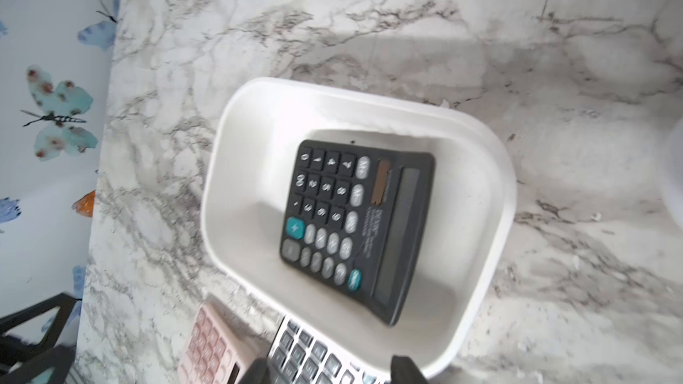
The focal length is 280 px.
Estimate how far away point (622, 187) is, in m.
0.17
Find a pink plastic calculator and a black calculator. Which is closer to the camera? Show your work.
Pink plastic calculator: pixel (215, 362), depth ≈ 32.4 cm
Black calculator: pixel (359, 196), depth ≈ 21.3 cm
Comparison: 21.3 < 32.4
Closer: black calculator
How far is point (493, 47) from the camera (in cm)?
19.9
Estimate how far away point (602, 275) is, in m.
0.17
